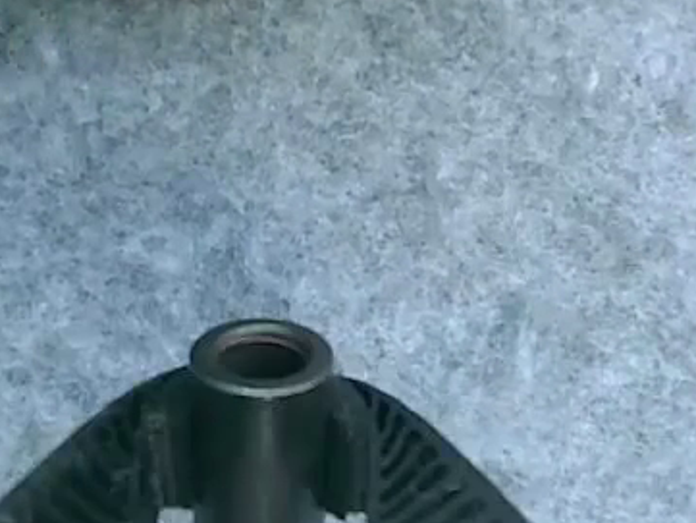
### What's the distance from my viewpoint to point x=265, y=425 in centimeters? Format: JSON
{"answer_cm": 11}

### Which is farther out, point x=141, y=91 or point x=330, y=412? Format: JSON
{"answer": "point x=141, y=91"}

### Depth to point x=693, y=49, please. Give it in centimeters. Format: JSON
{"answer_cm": 16}

### depth from camera for point x=66, y=352
Give it in centimeters. Format: JSON
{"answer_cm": 15}

### please estimate depth for point x=423, y=33
Give it in centimeters. Format: JSON
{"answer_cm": 16}

